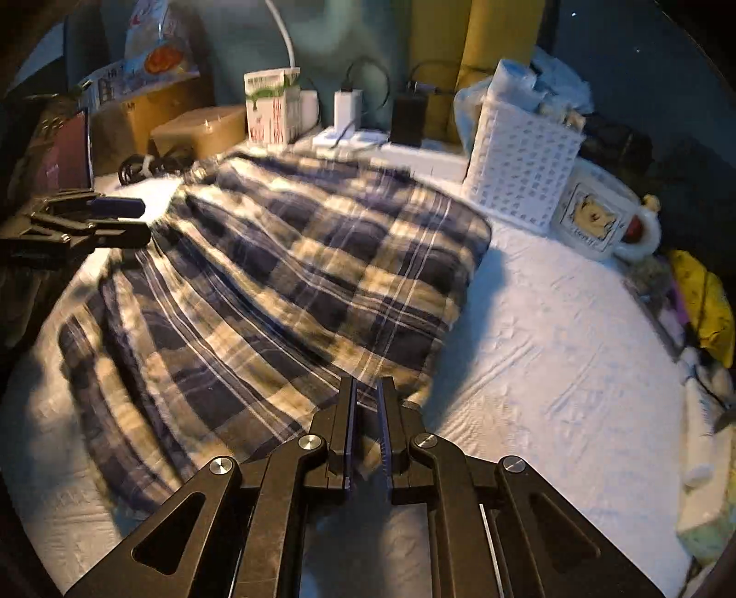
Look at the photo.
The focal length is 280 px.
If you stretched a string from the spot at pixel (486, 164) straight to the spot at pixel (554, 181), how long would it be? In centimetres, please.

Around 6.3 centimetres.

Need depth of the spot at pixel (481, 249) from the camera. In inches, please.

Around 6.8 inches.

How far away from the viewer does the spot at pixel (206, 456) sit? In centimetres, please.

Around 8.6 centimetres.

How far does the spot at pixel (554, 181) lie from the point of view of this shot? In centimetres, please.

Around 18.7 centimetres.

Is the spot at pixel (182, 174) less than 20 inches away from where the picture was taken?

Yep.

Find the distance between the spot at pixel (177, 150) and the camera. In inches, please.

Around 10.9 inches.

